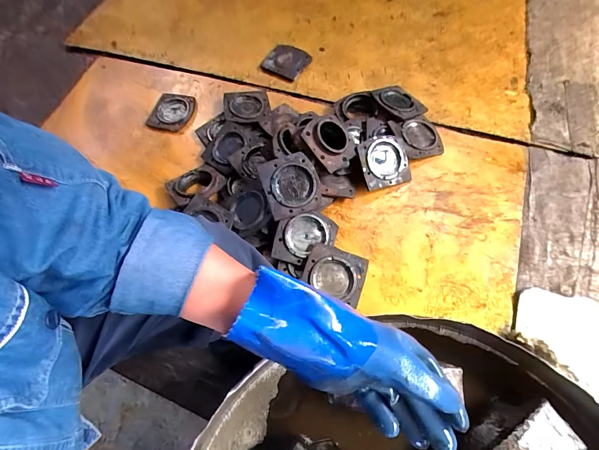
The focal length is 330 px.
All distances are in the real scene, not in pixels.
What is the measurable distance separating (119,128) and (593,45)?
2020 mm

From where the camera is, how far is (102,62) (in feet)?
5.792

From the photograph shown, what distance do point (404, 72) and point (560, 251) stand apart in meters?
1.024

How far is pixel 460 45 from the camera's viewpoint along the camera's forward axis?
1.541 meters

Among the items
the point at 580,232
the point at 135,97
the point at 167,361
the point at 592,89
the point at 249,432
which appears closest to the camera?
the point at 249,432

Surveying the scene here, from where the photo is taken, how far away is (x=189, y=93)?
158.4cm

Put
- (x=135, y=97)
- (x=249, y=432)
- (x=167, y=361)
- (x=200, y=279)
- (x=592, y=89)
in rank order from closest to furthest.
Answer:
1. (x=200, y=279)
2. (x=249, y=432)
3. (x=167, y=361)
4. (x=592, y=89)
5. (x=135, y=97)

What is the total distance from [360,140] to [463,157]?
13.77 inches

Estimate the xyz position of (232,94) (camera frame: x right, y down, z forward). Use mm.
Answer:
(-312, -606, 1528)

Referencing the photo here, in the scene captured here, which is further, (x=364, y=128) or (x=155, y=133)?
(x=155, y=133)

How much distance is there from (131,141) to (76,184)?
4.095 feet

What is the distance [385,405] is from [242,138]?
41.60 inches

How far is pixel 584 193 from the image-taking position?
100.6 cm

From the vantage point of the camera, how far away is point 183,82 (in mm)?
1648

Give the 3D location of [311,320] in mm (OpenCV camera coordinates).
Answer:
(10, 81, 281)

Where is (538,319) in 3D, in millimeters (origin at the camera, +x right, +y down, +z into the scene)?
(588, 234, 809)

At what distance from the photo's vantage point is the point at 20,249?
0.766 feet

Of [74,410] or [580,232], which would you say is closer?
[74,410]

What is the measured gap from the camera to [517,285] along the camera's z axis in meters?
0.869

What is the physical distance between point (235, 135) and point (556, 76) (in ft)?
4.136

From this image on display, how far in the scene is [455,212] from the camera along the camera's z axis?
99.7 cm

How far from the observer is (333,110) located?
1.450 m

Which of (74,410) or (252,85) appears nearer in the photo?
(74,410)
